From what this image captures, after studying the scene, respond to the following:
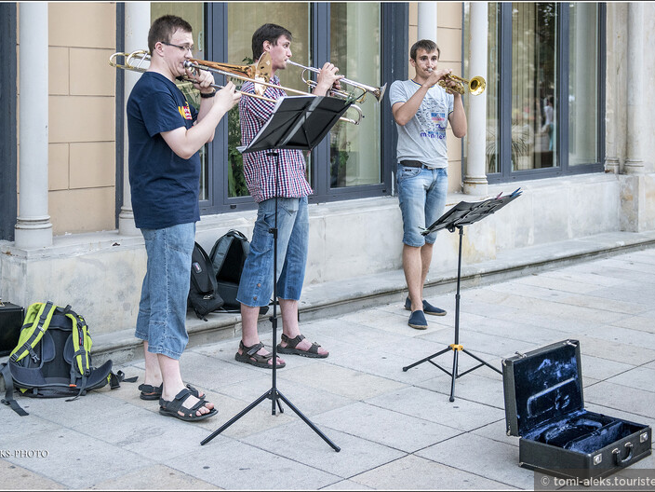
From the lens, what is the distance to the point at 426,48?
23.0 ft

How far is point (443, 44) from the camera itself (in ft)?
29.2

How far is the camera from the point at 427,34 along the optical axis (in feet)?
27.7

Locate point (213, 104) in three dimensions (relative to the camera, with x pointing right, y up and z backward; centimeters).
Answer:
(-57, 70, -478)

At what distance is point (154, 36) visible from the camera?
4874 mm

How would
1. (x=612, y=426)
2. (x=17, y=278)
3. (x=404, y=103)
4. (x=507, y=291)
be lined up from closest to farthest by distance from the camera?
(x=612, y=426)
(x=17, y=278)
(x=404, y=103)
(x=507, y=291)

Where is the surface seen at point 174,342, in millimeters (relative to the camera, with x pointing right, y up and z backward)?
(-806, -507, -5035)

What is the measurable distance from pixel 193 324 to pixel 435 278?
2.54 metres

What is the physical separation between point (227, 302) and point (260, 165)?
4.27ft

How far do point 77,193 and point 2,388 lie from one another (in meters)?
1.56

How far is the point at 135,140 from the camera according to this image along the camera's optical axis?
490 centimetres

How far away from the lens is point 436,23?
28.5 feet

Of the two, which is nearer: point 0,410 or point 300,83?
point 0,410

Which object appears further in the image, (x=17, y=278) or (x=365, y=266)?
(x=365, y=266)

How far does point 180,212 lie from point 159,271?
1.09 ft

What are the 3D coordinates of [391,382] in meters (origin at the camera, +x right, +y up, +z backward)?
(0.38, -0.82, -5.75)

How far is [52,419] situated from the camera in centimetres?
501

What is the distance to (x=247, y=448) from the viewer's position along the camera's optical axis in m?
4.63

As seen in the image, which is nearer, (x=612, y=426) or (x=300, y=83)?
(x=612, y=426)

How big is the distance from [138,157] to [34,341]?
1287mm

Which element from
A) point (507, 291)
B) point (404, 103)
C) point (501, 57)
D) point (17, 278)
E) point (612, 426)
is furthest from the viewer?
point (501, 57)

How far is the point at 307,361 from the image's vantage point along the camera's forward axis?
6178 mm

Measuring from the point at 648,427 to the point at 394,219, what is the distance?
3.98 metres
